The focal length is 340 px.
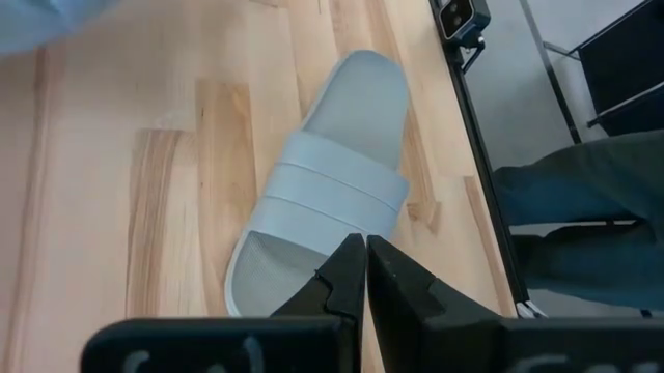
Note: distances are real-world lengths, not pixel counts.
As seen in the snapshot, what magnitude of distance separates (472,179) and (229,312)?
277 mm

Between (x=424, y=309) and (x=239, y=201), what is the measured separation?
0.753 feet

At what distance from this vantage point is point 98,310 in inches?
8.23

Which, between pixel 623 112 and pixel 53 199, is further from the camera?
pixel 623 112

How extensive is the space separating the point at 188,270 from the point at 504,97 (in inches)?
68.79

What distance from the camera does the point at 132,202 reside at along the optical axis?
239 millimetres

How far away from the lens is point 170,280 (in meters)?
0.231

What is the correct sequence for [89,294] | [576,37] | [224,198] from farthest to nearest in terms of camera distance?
[576,37] → [224,198] → [89,294]

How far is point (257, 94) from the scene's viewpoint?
1.027ft

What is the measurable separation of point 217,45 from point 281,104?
82mm

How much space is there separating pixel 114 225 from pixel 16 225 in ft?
0.172

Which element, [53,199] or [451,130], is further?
[451,130]

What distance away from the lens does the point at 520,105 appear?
165.5 centimetres

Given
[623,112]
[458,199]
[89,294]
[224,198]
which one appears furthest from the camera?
[623,112]

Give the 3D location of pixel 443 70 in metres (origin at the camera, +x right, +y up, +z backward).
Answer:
(0.132, 0.145, -0.408)

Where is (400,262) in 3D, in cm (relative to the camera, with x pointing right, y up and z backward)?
(1.6, -1.8, -8.2)

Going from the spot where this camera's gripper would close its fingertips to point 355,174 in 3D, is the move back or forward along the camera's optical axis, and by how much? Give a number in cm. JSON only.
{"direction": "forward", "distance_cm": 12.6}

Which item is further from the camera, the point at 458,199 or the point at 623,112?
the point at 623,112

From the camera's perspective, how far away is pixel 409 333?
0.063 metres

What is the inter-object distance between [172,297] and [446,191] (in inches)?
10.72

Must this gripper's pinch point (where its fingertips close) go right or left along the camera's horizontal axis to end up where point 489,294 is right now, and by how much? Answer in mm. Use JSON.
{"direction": "right", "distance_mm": 140}

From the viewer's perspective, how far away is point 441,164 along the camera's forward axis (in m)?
0.365

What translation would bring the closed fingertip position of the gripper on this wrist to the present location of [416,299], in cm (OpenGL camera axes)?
(0.5, -0.2, 4.6)

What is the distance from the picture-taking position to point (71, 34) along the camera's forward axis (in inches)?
10.42

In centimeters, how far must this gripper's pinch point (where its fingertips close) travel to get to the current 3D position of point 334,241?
12.1

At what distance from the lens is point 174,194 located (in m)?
0.252

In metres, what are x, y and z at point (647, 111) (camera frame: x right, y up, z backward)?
(1.392, 0.350, -1.479)
